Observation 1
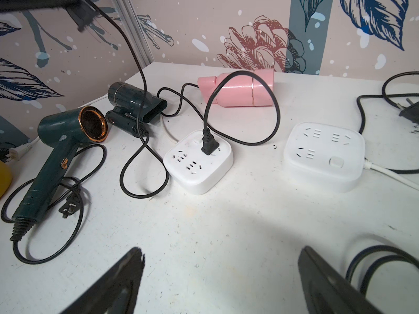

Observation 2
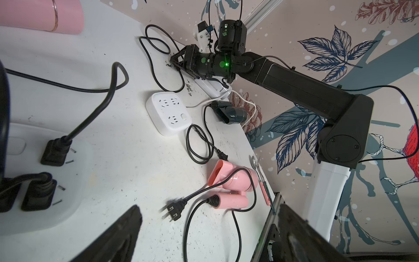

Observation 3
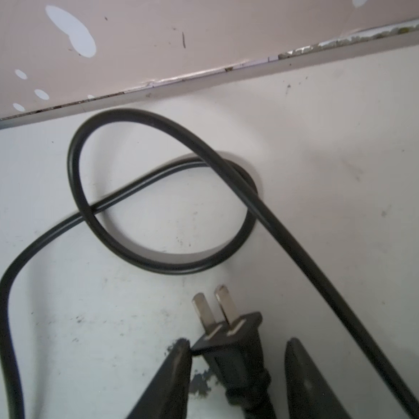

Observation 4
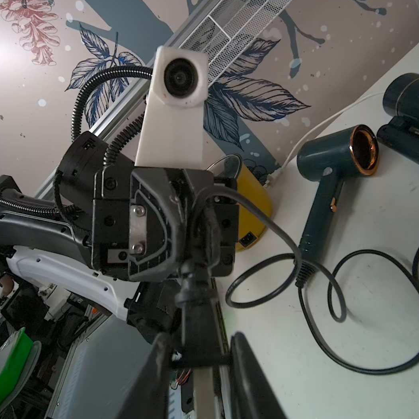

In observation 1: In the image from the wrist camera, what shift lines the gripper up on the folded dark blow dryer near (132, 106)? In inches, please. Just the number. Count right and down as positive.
(-7.8, -0.2)

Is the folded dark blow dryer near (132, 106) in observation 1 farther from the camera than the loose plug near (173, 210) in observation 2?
Yes.

